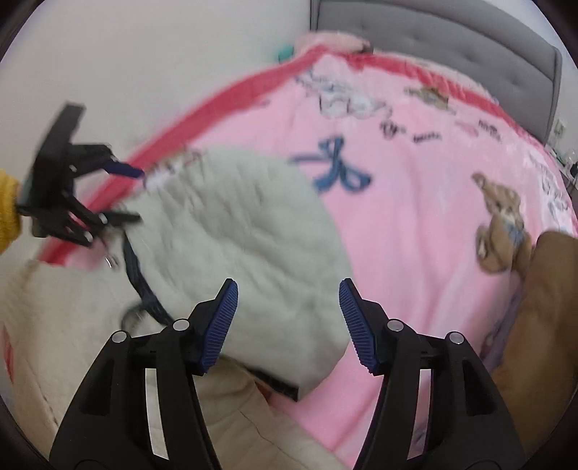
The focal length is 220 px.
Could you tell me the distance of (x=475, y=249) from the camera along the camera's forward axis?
8.49 inches

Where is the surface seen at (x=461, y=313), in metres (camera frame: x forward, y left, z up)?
(0.176, -0.191, -0.093)

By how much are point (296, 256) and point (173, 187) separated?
0.532ft

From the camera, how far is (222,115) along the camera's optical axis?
0.464 m

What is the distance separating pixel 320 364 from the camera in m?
0.133

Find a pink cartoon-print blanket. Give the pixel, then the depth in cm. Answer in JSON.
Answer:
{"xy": [415, 224], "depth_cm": 25.0}

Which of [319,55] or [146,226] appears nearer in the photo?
[146,226]

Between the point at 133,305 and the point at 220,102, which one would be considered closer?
the point at 133,305

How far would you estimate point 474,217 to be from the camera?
24.4 centimetres

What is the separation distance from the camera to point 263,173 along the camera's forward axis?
0.599 feet

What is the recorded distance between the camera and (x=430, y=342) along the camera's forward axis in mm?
63

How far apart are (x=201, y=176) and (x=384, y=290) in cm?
21.9

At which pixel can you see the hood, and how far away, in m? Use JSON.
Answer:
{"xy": [245, 253], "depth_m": 0.177}

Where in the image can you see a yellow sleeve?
[7, 206]

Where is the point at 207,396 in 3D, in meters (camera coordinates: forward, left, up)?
(0.126, 0.062, -0.129)

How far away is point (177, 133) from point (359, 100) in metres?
0.457

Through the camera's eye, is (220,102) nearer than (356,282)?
No

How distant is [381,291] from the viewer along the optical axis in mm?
209

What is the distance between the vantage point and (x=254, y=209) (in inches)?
6.99

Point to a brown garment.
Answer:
(542,307)

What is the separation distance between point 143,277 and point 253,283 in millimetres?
128

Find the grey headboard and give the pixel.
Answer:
[433, 54]
